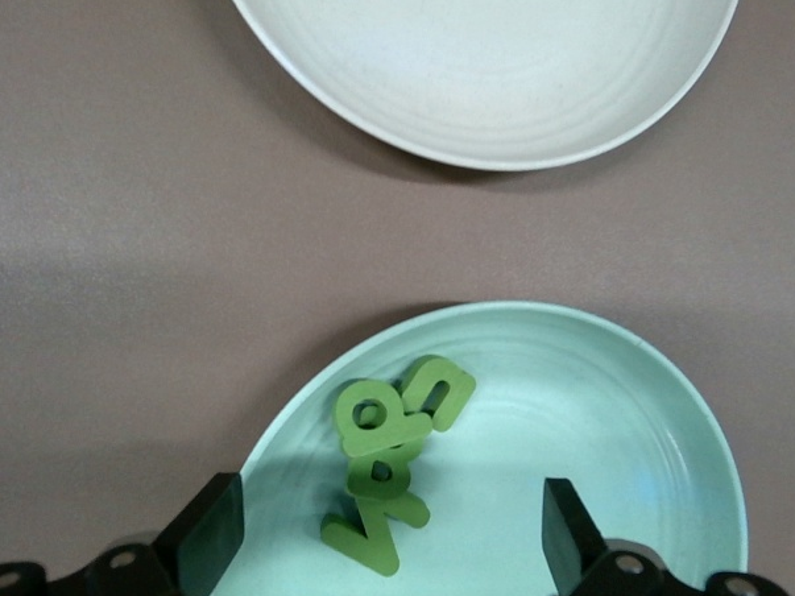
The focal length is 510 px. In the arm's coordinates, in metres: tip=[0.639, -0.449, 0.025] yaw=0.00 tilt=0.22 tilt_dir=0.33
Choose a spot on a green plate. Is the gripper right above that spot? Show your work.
Green plate: at (575, 401)
Going straight down, the gripper lands at: (388, 486)
Offset right in the image ≈ 0.077 m
Offset up in the image ≈ 0.023 m
Image right, in the arm's axes = (cos(yaw), sin(yaw)) = (cos(0.00), sin(0.00)) = (1.000, 0.000)
Image up, in the arm's axes = (-sin(yaw), cos(yaw)) = (0.000, 1.000)
Move = offset right · image right + offset up · image up = 0.077 · (1.000, 0.000) + 0.023 · (0.000, 1.000) = (0.077, 0.023) m
Goal = tip + move = (0.639, -0.449) + (0.077, 0.023) = (0.716, -0.426) m
Length of the move = √(0.077² + 0.023²) = 0.080 m
Lined up (within 0.02 m)? 0.080 ≥ 0.02, so no
